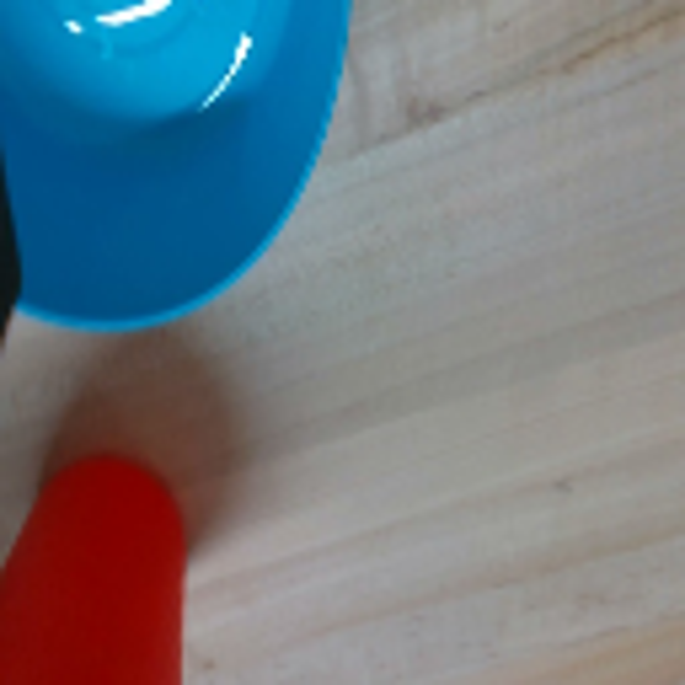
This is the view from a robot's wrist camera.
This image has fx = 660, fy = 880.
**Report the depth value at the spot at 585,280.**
About 20.0 cm

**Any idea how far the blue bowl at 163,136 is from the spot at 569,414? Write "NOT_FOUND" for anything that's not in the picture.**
About 14.2 cm

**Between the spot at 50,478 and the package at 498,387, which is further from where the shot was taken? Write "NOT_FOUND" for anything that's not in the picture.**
NOT_FOUND

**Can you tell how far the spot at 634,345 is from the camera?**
About 21.0 cm

